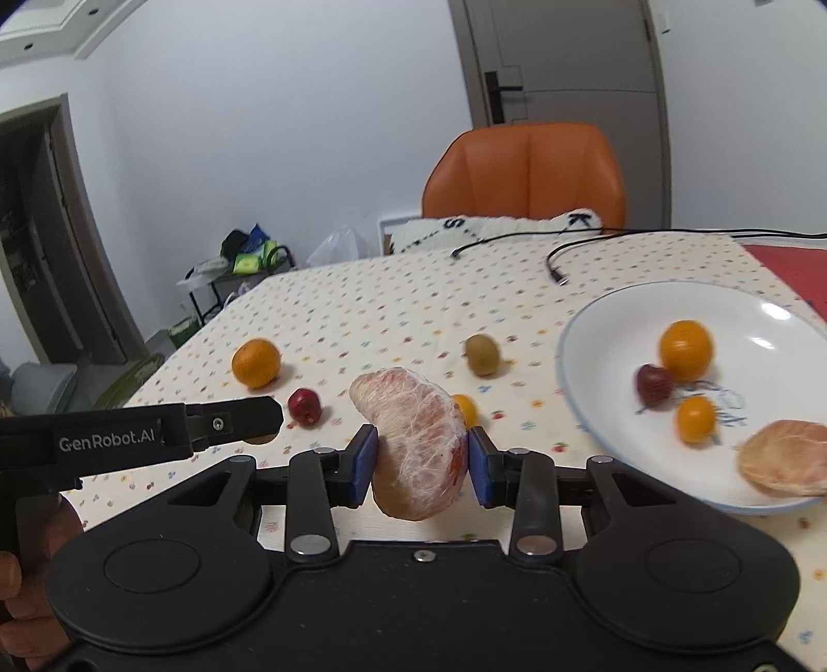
Operator: Suppose the photo fades out column by column, beginning on the left. Is the red fruit near (654, 385) gone before the middle of the picture?
Robot: No.
Operator: On the horizontal interval spanning the centers of the red fruit near (654, 385) and the kiwi, which end, left or right, is the kiwi at?
Robot: Left.
